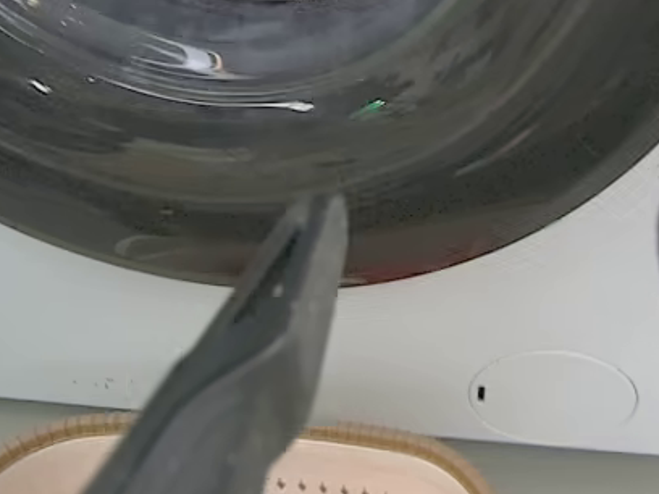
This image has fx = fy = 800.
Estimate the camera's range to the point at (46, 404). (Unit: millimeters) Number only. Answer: 693
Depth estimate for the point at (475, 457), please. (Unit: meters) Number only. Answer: 0.608
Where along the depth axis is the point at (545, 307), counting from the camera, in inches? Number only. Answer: 18.7
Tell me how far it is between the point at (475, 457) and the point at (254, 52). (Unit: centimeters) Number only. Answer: 36.3
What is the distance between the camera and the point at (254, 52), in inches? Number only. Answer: 15.6
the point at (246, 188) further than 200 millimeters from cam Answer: yes
